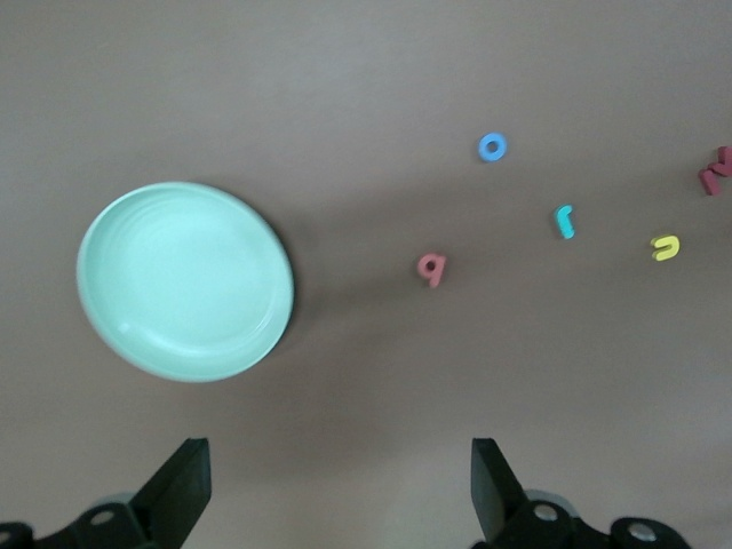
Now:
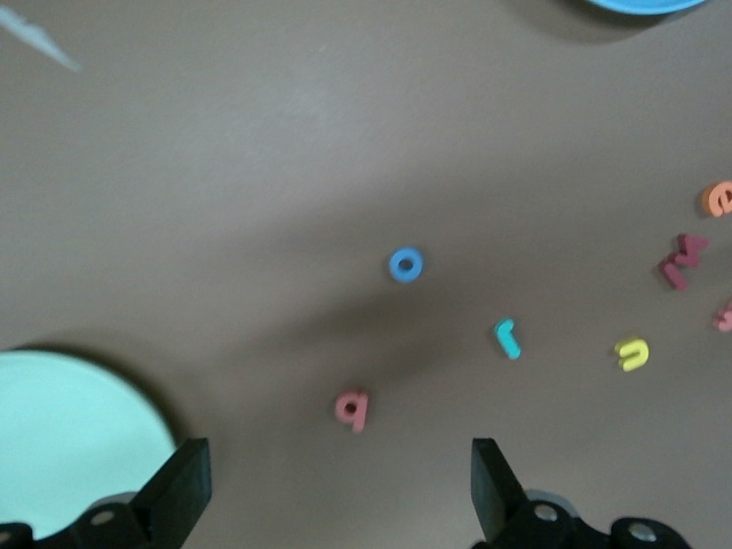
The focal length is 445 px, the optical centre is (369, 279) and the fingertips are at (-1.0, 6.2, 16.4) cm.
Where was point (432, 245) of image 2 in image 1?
[517, 133]
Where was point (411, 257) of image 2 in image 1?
[497, 140]
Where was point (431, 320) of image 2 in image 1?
[506, 198]
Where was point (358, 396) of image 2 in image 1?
[438, 256]
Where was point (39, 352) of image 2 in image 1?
[204, 184]
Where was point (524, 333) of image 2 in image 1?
[579, 218]
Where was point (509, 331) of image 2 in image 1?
[567, 214]
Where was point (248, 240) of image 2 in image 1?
[367, 114]
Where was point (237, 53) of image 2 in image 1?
out of view
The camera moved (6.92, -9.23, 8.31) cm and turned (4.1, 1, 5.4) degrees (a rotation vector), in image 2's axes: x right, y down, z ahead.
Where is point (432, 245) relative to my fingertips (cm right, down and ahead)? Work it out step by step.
Match in image 1: (517, 133)
Lens distortion: small
With the camera's turn undone = (517, 133) rotated by (-4.1, -1, -5.4) degrees = (493, 156)
Parallax in y = 156 − 245 = -89 px
Pixels from centre = 156 − 279 = -123 px
Depth = (focal length × move down − pixels from centre × move ahead) ÷ parallax = (445 × (-9.23) − (-123) × 8.31) ÷ (-89) = (-4107.35 − (-1022.13)) ÷ (-89) = -3085.22 ÷ (-89) = 34.7 cm
Right of the camera = (x − centre x) × depth ÷ focal length = (432 − 369) × 34.7 ÷ 445 = 4.9 cm
Down from the camera = (y − centre y) × depth ÷ focal length = (245 − 279) × 34.7 ÷ 445 = -2.7 cm
From the fingertips = (right, down, depth) − fingertips = (4.9, -2.7, 34.7) − (-1.0, 6.2, 16.4) = (5.9, -8.9, 18.3) cm
Would closing now pinch that exact spot? no
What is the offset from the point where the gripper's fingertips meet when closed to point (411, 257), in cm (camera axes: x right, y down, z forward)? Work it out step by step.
Match in image 1: (497, 140)
Lens distortion: small
With the camera's turn undone = (497, 140) rotated by (-4.1, -1, -5.4) degrees = (474, 164)
Parallax in y = 164 − 257 = -93 px
Pixels from centre = 164 − 279 = -115 px
Depth = (focal length × move down − pixels from centre × move ahead) ÷ parallax = (445 × (-9.23) − (-115) × 8.31) ÷ (-93) = (-4107.35 − (-955.65)) ÷ (-93) = -3151.7 ÷ (-93) = 33.9 cm
Right of the camera = (x − centre x) × depth ÷ focal length = (411 − 369) × 33.9 ÷ 445 = 3.2 cm
Down from the camera = (y − centre y) × depth ÷ focal length = (257 − 279) × 33.9 ÷ 445 = -1.7 cm
From the fingertips = (right, down, depth) − fingertips = (3.2, -1.7, 33.9) − (-1.0, 6.2, 16.4) = (4.2, -7.9, 17.5) cm
Would closing now pinch that exact spot? no
